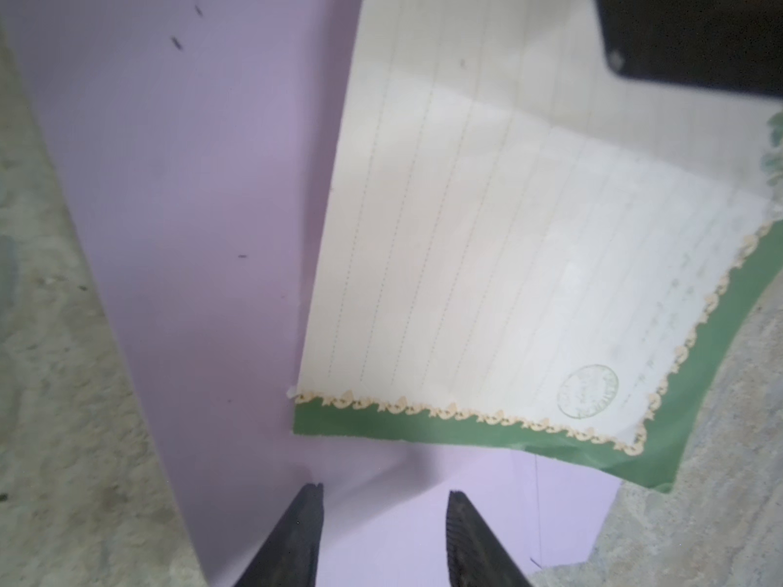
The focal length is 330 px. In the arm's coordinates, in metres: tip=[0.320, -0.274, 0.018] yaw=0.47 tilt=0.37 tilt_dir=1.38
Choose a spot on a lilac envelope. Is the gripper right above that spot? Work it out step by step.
Lilac envelope: at (183, 203)
Where the gripper would land: (373, 485)
Gap right in the picture ≈ -0.044 m
Gap up in the picture ≈ 0.076 m
Picture right, in the arm's axes = (cos(yaw), sin(yaw)) = (cos(0.47), sin(0.47)) = (0.892, 0.453)
Picture up, in the arm's axes = (-sin(yaw), cos(yaw)) = (-0.453, 0.892)
Move = gap right · picture right + gap up · picture up = -0.044 · (0.892, 0.453) + 0.076 · (-0.453, 0.892) = (-0.074, 0.048) m
Target = tip + move = (0.320, -0.274) + (-0.074, 0.048) = (0.246, -0.226) m
Distance to move = √((-0.074)² + 0.048²) = 0.088 m
Lined up (within 0.02 m)? 0.088 ≥ 0.02, so no
